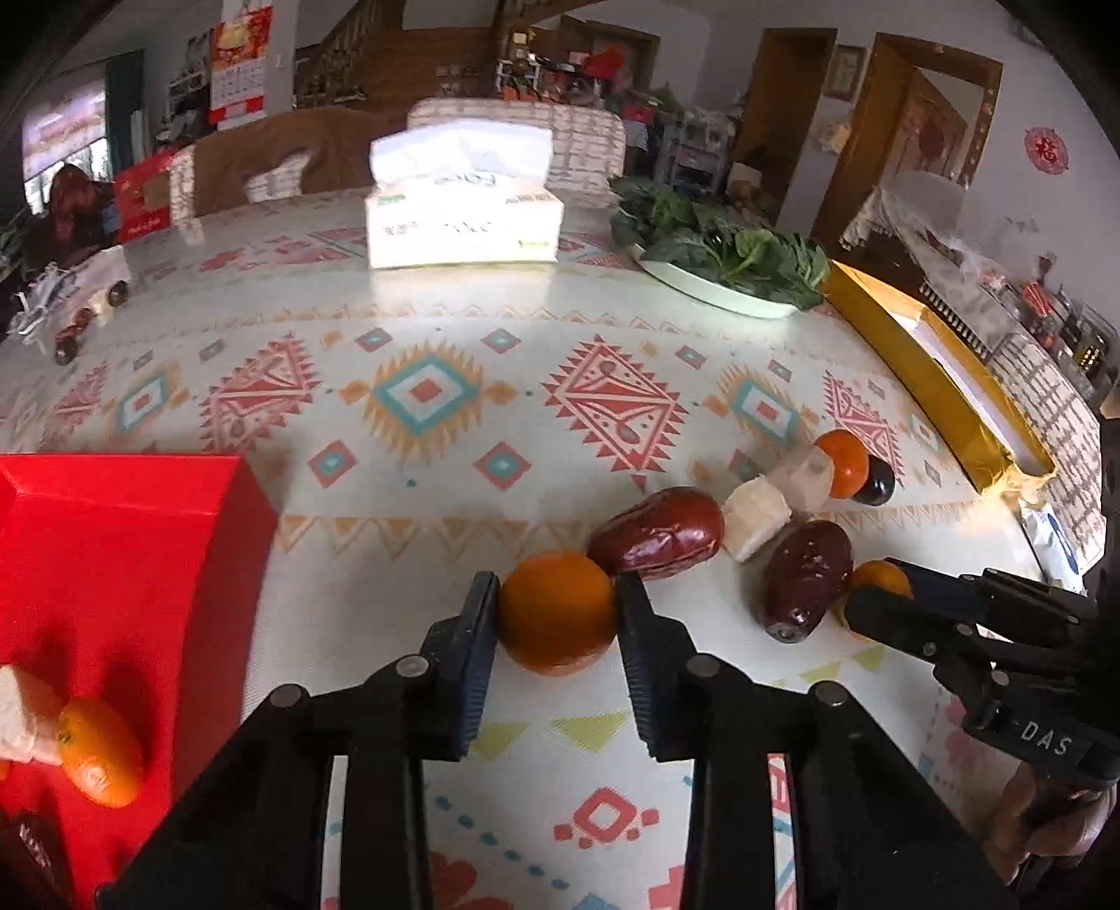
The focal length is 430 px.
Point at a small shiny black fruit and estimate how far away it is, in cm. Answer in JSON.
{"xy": [876, 491], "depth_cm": 17.5}
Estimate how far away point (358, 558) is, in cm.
13.4
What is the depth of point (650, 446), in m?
0.19
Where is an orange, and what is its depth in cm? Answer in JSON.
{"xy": [558, 620], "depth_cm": 10.4}
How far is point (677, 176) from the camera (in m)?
3.00
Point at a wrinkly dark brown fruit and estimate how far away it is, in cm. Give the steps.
Position in the image: (674, 529)
Edges: (640, 502), (673, 574)
Size in the image = sqrt((673 - 640)^2 + (574 - 502)^2) = 79 px
Real size ≈ 2.6 cm
Depth = focal length * real size / size in the image = 430 * 2.6 / 79 = 14.2 cm
